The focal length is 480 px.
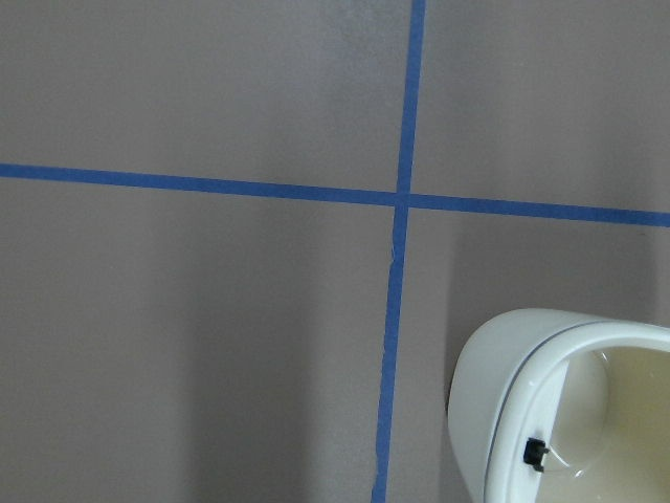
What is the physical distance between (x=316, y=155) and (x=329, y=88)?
0.050 m

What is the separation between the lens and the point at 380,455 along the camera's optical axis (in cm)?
34.7

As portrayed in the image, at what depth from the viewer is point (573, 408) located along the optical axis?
1.094ft

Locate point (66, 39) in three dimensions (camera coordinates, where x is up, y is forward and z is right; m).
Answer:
(0.159, 0.364, -0.203)

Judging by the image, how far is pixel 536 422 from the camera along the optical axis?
0.708 ft

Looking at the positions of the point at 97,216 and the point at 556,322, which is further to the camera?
the point at 97,216

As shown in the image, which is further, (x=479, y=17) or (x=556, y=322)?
(x=479, y=17)

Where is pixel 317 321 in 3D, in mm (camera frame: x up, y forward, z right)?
(-52, 351, -13)

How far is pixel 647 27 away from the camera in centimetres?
34.8

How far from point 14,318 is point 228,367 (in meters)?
0.165

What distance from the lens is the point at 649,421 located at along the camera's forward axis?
1.032 feet

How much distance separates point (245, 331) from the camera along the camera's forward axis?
0.353 m

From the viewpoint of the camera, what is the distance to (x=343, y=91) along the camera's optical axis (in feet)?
1.164

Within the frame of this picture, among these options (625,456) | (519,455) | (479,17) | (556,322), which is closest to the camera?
(519,455)

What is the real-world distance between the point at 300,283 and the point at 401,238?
80 millimetres

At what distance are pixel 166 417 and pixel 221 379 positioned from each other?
49 millimetres

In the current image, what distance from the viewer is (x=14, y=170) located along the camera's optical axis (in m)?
0.362

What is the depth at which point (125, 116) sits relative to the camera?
36.0cm

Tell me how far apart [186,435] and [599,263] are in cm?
32.2

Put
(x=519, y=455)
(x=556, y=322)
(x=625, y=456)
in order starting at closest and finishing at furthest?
(x=519, y=455) → (x=556, y=322) → (x=625, y=456)

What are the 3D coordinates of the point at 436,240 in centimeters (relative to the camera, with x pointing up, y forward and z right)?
(0.7, 34.9, 7.2)

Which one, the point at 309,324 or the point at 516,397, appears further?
the point at 309,324

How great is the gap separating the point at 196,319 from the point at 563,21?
344 mm
